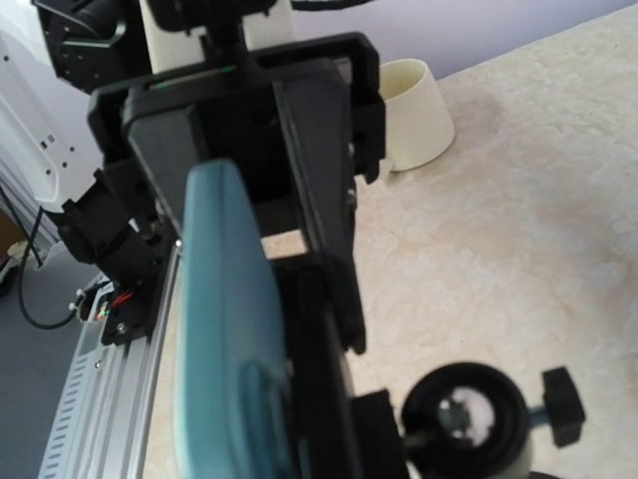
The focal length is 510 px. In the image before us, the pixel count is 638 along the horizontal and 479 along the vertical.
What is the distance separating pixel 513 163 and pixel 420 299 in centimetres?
17.7

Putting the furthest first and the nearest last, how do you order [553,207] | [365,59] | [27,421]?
[27,421] > [553,207] > [365,59]

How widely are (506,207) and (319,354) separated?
38.4cm

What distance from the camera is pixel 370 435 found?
0.299 ft

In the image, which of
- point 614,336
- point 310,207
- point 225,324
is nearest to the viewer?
point 225,324

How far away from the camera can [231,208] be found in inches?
3.31

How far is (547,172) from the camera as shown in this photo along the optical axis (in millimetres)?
442

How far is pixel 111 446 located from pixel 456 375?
1.388 feet

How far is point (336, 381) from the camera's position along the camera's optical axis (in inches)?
3.51

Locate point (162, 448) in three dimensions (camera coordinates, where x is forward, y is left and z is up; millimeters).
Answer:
(404, 128, -177)

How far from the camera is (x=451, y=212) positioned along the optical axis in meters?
0.461

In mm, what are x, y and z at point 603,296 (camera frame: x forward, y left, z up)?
(331, -206, -40)

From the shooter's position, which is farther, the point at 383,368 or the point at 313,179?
the point at 383,368

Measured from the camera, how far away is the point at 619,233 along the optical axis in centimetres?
36.0

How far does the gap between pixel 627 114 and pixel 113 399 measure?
0.583 meters

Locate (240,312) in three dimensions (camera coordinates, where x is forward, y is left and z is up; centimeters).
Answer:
(6.9, 1.0, -1.0)

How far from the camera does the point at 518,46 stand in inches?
26.48

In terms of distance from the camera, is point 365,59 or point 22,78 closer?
point 365,59

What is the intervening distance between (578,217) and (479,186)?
10.4cm

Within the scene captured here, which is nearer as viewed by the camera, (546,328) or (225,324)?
(225,324)

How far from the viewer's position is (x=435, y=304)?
394mm

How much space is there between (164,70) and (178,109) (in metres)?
0.027

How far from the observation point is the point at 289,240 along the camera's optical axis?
537 mm
